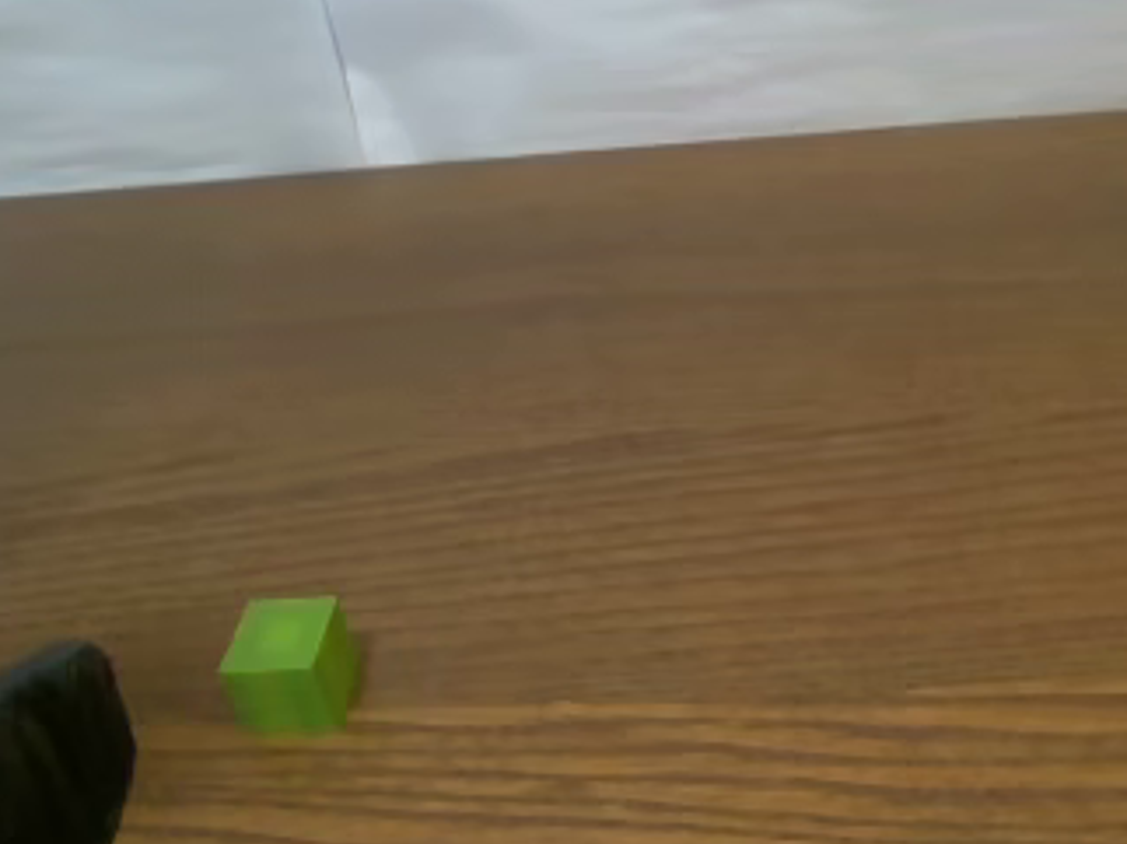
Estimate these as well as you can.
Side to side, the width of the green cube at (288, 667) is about 36 mm.
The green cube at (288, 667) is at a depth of 303 mm.
